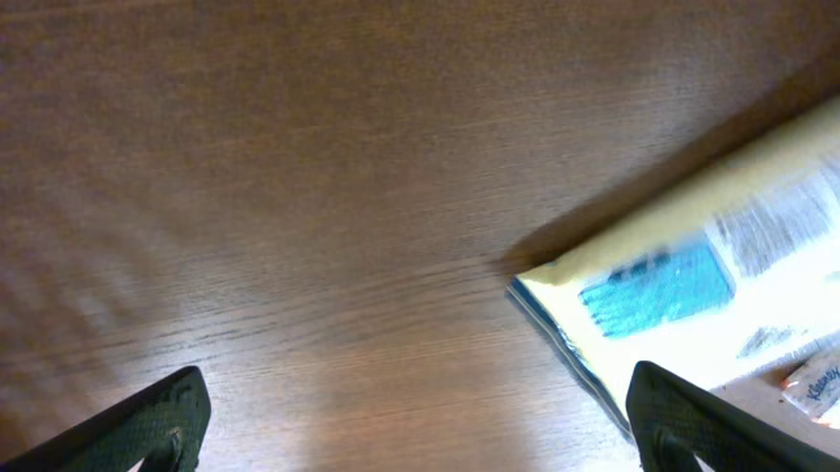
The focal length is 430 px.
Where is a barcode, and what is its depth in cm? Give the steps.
Location: (765, 230)
Endpoints: (767, 198), (794, 251)
Apparent size = √((794 - 767)² + (251 - 198)²) = 59 px
Physical size ≈ 2.6 cm
Distance = focal length · physical size / apparent size = 430 · 2.6 / 59 = 18.9 cm
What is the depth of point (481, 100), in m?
0.178
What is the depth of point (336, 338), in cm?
23.0
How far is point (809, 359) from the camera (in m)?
0.273
